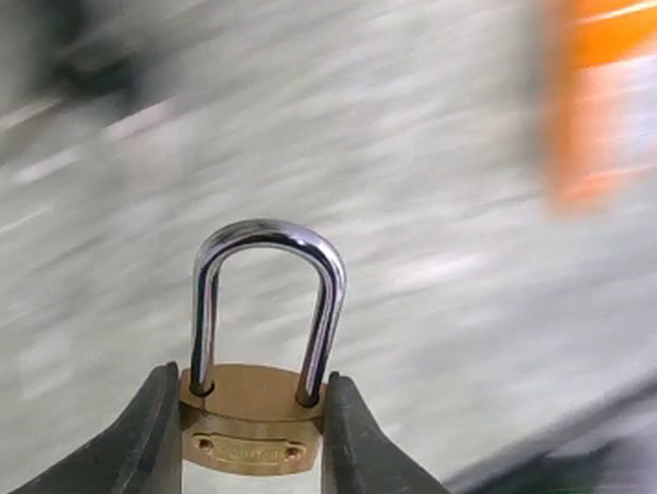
Distance of pixel 634,452 relative to the small brass padlock at 252,441, in cm? Round it. Number only.
62
In this image, which is closer: pixel 503,338 or the small brass padlock at 252,441?
small brass padlock at 252,441
Guess how far pixel 66,474 is from the lens. Give it in cm. Round it. Number only.
8
Range to pixel 178,221, in cm? Round it. Number only.
26
Need the farther of pixel 166,140 and pixel 279,340 from the camera.
pixel 279,340
Need to know the nearer one: pixel 362,228 or pixel 634,452.
pixel 362,228
I'm wondering how far pixel 66,474 is from pixel 279,340. Give it in cm. Round it. Number only.
23
